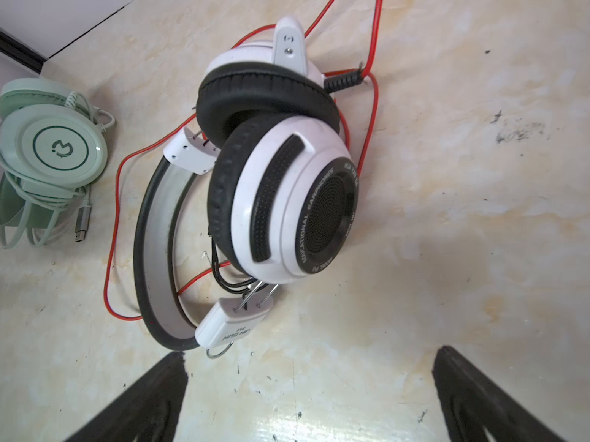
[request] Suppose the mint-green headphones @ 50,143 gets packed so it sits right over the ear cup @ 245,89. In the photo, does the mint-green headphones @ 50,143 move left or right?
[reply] right
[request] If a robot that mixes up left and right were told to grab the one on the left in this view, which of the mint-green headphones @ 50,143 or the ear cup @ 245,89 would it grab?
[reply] the ear cup
